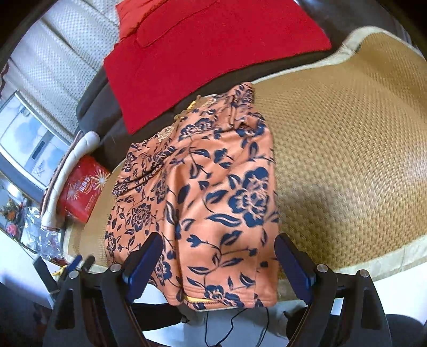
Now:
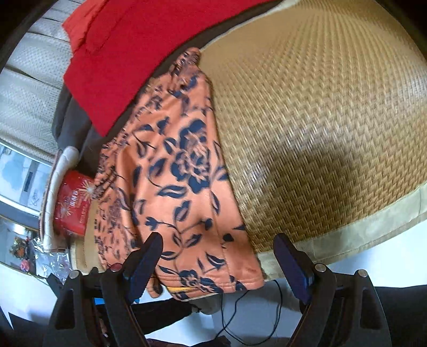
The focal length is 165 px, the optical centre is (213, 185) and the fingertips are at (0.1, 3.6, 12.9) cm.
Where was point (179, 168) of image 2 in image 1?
[237, 202]
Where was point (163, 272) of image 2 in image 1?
[190, 283]
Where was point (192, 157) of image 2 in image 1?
[252, 198]
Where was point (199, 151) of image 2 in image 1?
[260, 195]
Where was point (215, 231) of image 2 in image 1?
[256, 258]
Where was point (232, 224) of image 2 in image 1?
[270, 255]
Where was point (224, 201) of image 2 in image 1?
[271, 237]
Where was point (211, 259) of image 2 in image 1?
[244, 279]
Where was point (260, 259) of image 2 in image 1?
[279, 284]
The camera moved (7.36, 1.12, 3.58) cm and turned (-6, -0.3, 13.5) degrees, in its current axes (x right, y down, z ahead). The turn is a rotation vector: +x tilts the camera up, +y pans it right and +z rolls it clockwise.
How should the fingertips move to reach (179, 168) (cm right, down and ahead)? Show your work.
In image 1: (237, 202)
Lens distortion: small
With the camera's turn undone = (237, 202) rotated by (6, 0.3, -13.5) degrees = (239, 179)
Parallax in x = 239 − 179 = 60 px
Pixels from centre = 239 − 213 = 26 px
Depth = (focal length × move right − pixels from centre × move ahead) / parallax = (165 × 7.36 − 26 × 3.58) / 60 = (1214.4 − 93.08) / 60 = 1121.32 / 60 = 18.7 cm
Right of the camera ≈ -4.0 cm
Down from the camera ≈ -2.0 cm
From the fingertips = (right, down, depth) − fingertips = (-4.0, -2.0, 18.7) − (0.1, 3.6, 12.9) = (-4.1, -5.6, 5.8) cm
If I closed now, would that point be between the fingertips? no
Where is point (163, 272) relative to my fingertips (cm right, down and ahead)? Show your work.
In image 1: (190, 283)
Lens distortion: too large to triangulate
Depth by eye ≈ 20.6 cm
Right of the camera ≈ -7.3 cm
Down from the camera ≈ 12.5 cm
From the fingertips = (right, down, depth) − fingertips = (-7.3, 12.5, 20.6) − (0.1, 3.6, 12.9) = (-7.4, 8.9, 7.7) cm
If I closed now, would that point be between the fingertips? no
